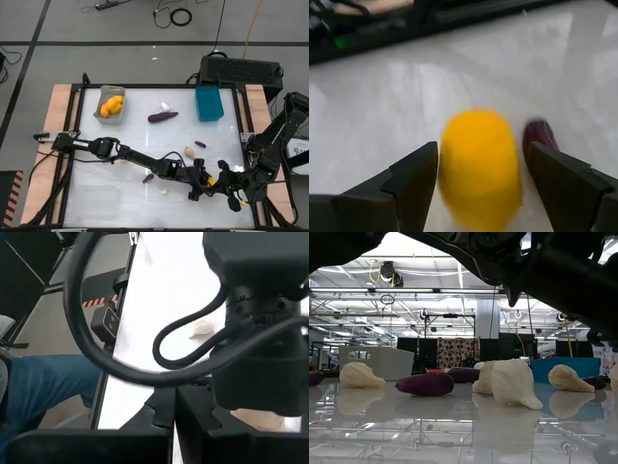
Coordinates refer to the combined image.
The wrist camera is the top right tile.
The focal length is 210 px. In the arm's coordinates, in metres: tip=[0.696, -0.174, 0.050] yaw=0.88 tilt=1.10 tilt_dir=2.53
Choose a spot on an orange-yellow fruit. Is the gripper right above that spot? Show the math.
Orange-yellow fruit: pixel (480, 169)
Where the gripper would land: (485, 154)
Offset right in the picture: about -0.001 m
Offset up in the picture: about -0.014 m
Picture right, in the arm's axes = (cos(yaw), sin(yaw)) = (cos(0.88), sin(0.88)) = (0.637, 0.771)
Picture up, in the arm's axes = (-sin(yaw), cos(yaw)) = (-0.771, 0.637)
Move = offset right * picture right + offset up * picture up = -0.001 * (0.637, 0.771) + (-0.014) * (-0.771, 0.637) = (0.010, -0.010) m
Goal = tip + move = (0.696, -0.174) + (0.010, -0.010) = (0.706, -0.184) m
Length of the move = sqrt(0.010^2 + (-0.010)^2) = 0.014 m
Lined up (within 0.02 m)? 0.014 < 0.02, so yes
